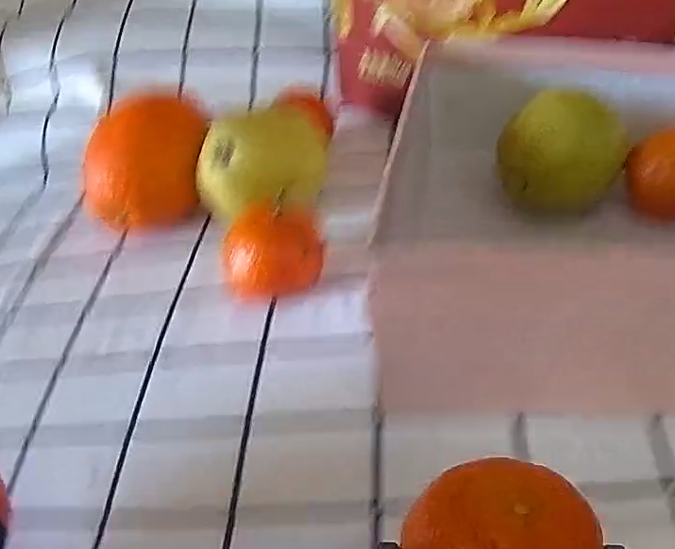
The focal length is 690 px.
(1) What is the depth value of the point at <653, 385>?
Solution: 20.8 cm.
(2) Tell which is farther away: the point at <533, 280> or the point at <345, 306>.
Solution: The point at <345, 306>.
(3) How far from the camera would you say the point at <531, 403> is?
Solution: 22.2 cm.
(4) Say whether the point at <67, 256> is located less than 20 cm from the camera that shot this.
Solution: Nope.
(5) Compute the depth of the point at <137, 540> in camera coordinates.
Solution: 21.1 cm.
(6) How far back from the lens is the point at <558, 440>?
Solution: 21.7 cm.
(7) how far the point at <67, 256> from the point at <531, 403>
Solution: 25.9 cm.
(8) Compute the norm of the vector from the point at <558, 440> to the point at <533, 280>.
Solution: 5.9 cm.
